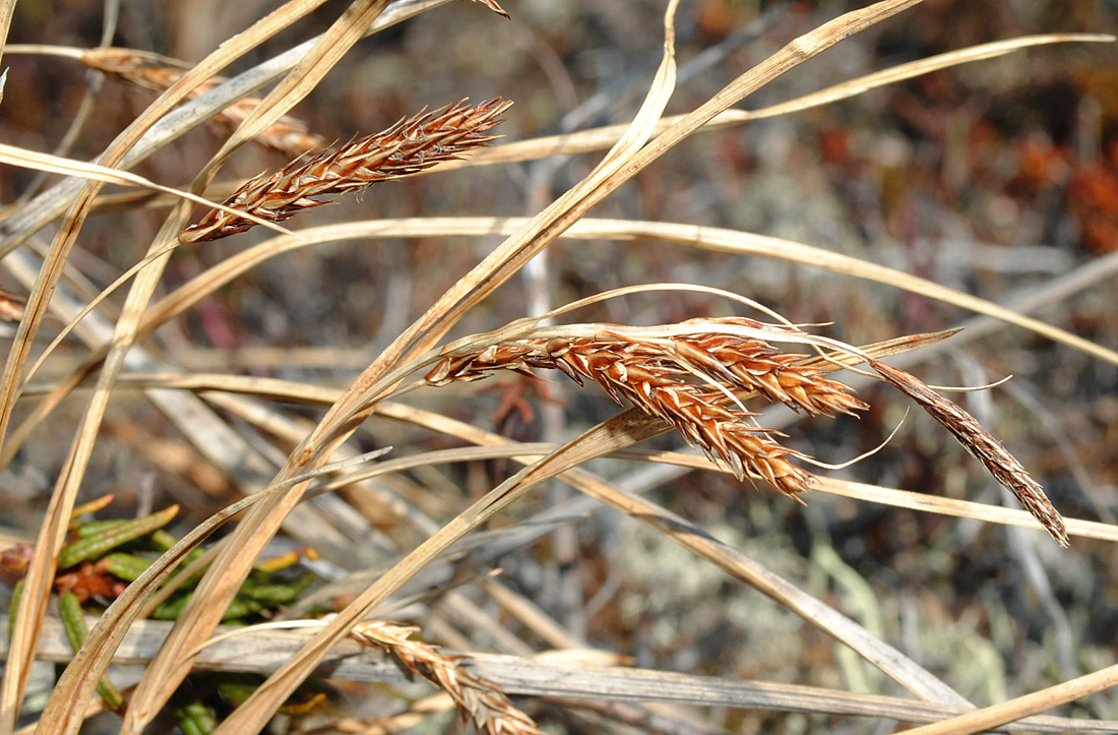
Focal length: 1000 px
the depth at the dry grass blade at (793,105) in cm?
10.0
